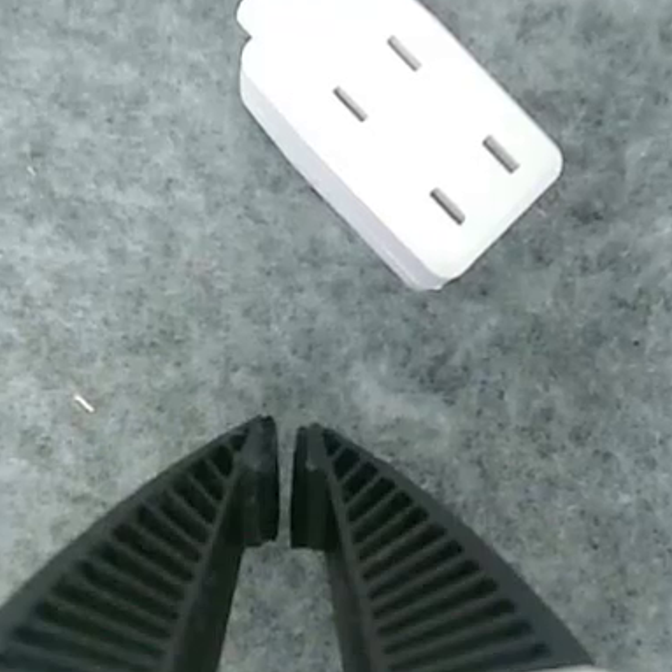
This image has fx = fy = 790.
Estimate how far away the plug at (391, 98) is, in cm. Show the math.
Actual size: about 3.3 cm
Opposite edges: (307, 178), (454, 39)
Size in pixels = sqrt((454 - 307)^2 + (178 - 39)^2) = 202 px
Distance = focal length * actual size / size in pixels = 790 * 3.3 / 202 = 12.9 cm
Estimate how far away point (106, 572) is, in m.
0.092
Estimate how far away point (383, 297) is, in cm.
14.3
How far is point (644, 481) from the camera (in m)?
0.145
